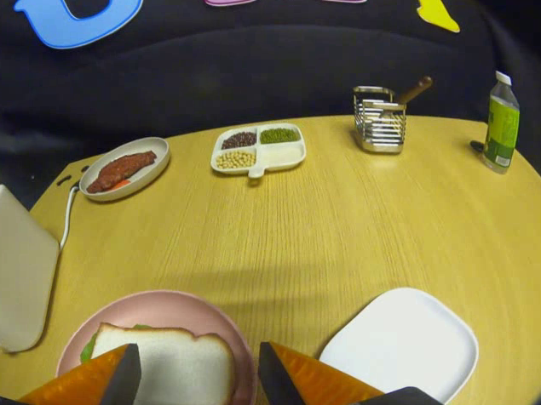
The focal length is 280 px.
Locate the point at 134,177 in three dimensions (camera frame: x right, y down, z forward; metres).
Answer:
(-0.248, -0.060, 0.473)

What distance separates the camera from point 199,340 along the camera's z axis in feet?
0.645

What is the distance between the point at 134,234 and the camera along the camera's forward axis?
353mm

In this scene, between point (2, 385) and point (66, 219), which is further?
point (66, 219)

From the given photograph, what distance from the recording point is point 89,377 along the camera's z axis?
78mm

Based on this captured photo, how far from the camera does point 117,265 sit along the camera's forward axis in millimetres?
308

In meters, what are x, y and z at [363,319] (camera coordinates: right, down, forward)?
(0.091, 0.115, 0.225)

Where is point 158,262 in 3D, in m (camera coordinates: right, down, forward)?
(-0.133, 0.082, 0.307)

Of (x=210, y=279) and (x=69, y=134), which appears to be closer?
(x=210, y=279)

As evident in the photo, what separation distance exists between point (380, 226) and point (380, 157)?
0.159 m

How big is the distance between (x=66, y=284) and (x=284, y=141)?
1.382ft

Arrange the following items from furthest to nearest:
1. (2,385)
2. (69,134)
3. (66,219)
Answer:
(69,134) → (66,219) → (2,385)

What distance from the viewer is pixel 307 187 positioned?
1.272 ft

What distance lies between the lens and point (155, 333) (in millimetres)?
198

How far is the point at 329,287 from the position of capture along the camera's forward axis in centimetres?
26.5

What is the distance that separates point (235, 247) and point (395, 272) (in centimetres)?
18.4

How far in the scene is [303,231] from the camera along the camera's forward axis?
32.8 cm

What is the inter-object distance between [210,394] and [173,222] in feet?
0.867

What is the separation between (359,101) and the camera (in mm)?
431

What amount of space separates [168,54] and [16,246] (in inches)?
20.27

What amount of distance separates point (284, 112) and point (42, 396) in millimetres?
659

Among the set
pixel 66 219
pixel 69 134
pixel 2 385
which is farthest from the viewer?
pixel 69 134

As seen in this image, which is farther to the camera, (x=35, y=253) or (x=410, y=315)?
(x=35, y=253)
